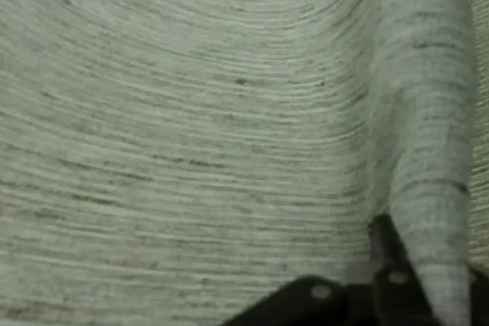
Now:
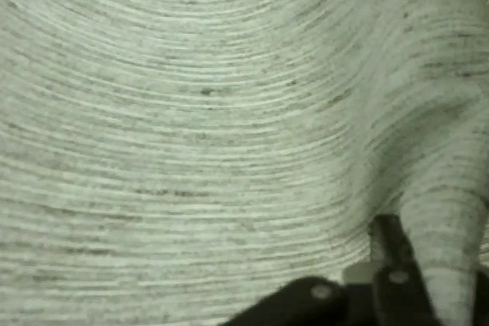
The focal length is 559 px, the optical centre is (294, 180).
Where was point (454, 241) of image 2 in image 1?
moved
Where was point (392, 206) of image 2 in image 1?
moved
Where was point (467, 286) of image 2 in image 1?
on the gripper
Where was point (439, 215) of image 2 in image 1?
moved
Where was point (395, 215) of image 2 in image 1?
moved
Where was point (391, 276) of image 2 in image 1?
on the gripper
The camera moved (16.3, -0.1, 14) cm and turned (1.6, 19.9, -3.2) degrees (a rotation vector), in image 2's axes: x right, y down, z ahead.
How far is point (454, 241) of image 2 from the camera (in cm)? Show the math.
In image 1: it moved, so can't triangulate
Depth by eye: about 13.8 cm
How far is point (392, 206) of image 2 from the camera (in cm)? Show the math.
In image 1: it moved, so can't triangulate
Depth by eye: about 17.1 cm
